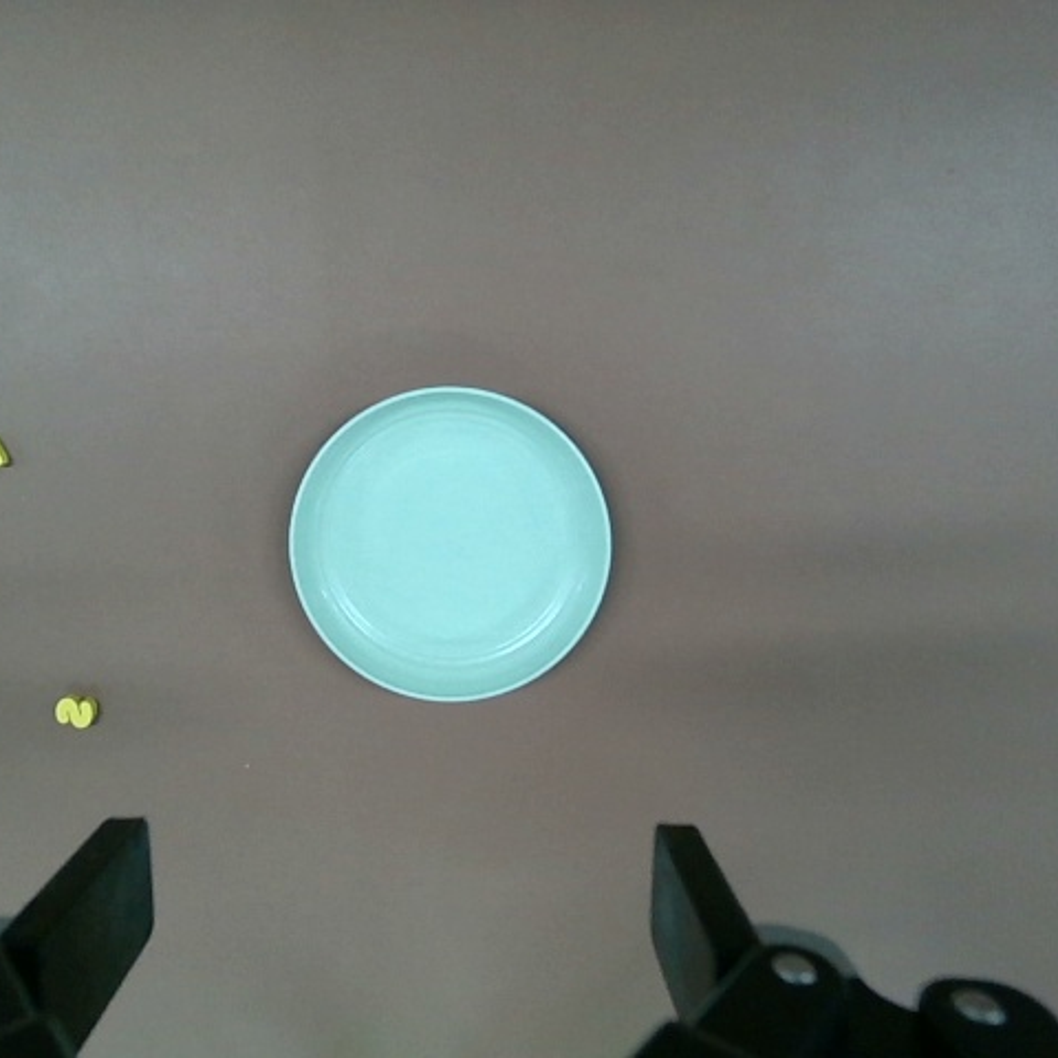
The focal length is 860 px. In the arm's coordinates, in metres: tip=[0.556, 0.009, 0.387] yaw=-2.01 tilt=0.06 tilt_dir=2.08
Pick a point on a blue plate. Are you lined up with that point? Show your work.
Blue plate: pixel (448, 527)
Spot straight below the gripper: (463, 527)
Error right in the picture ~ -0.010 m
Error up in the picture ~ 0.000 m
Picture right, in the arm's axes = (cos(yaw), sin(yaw)) = (cos(-2.01), sin(-2.01)) = (-0.425, -0.905)
Picture up, in the arm's axes = (-sin(yaw), cos(yaw)) = (0.905, -0.425)
Move = error right * picture right + error up * picture up = -0.010 * (-0.425, -0.905) + 0.000 * (0.905, -0.425) = (0.004, 0.009) m
New position = tip + move = (0.556, 0.009) + (0.004, 0.009) = (0.560, 0.018) m
Distance to move = sqrt(0.004**2 + 0.009**2) = 0.010 m
Lined up (within 0.02 m)? 0.010 < 0.02, so yes
